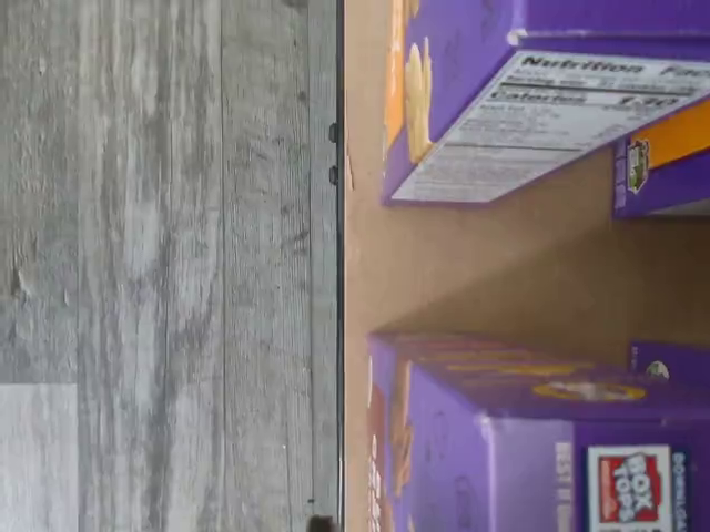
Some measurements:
The camera is separated from the surface at (219,406) by 36.1 cm.
The distance from the surface at (121,438) to the surface at (16,499) is 6.2 cm.
Of the surface at (212,218) and the surface at (449,190), the camera is closer to the surface at (449,190).
The surface at (158,198) has a depth from the camera of 36.0 cm.
The estimated depth of the surface at (16,499) from the camera is 35.1 cm.
